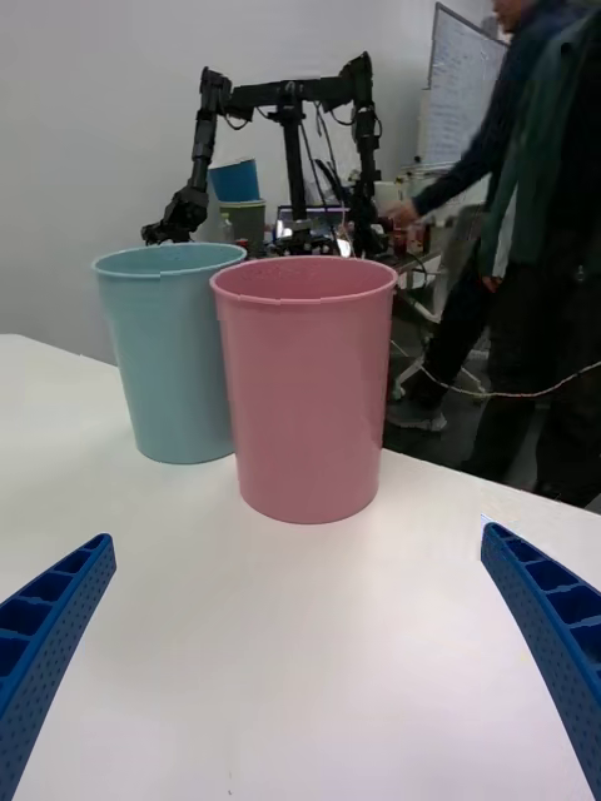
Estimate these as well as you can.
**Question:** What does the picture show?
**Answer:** Two plastic bins, one pink and one light blue, stand on a white table between a gripper's blue fingers, with black robot arms and people in the background.

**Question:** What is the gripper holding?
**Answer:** The gripper isn't holding anything.

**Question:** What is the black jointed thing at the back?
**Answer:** a pair of robot arms

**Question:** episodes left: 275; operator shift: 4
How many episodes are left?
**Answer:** 275 episodes

**Question:** Roughly how long would you say the pink bin at (304, 388) is (cm)?
**Answer:** I'd say 26.4 centimeters.

